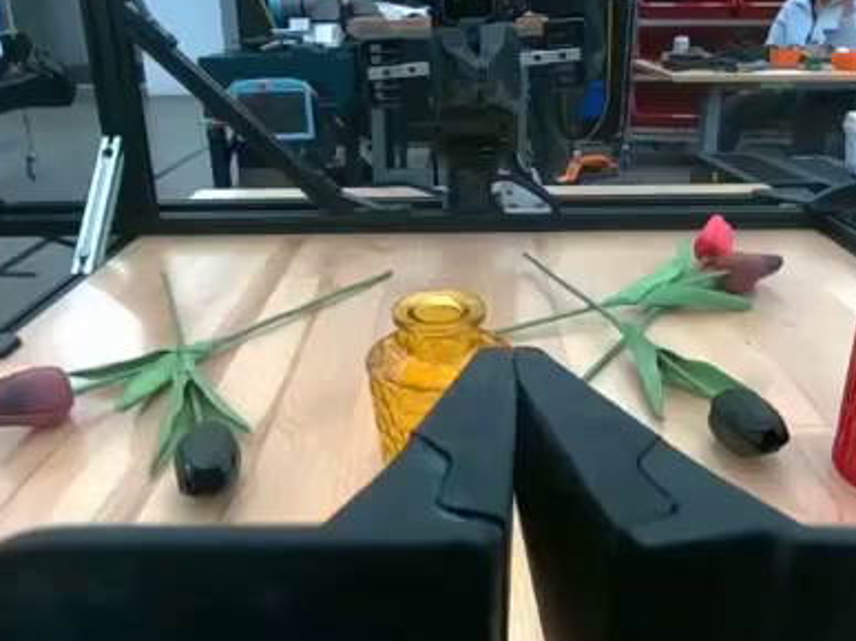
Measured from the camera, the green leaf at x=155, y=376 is 46.0 cm away.
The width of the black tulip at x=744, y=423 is 4.0 cm.
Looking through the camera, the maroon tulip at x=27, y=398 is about 41.1 cm away.
